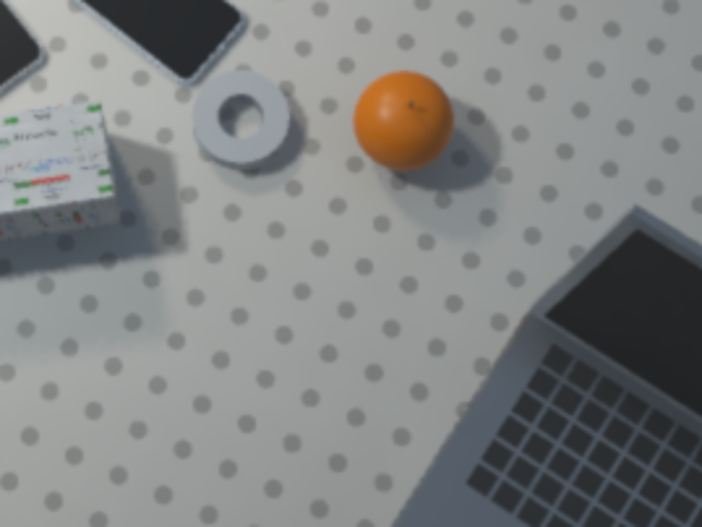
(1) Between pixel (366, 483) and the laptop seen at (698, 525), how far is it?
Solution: It's about 8.3 in.
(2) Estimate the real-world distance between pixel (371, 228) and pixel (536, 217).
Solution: Around 4.4 in.
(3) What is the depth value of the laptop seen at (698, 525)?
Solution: It's about 38.1 in away.
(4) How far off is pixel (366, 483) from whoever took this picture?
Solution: I'd say 38.0 in.
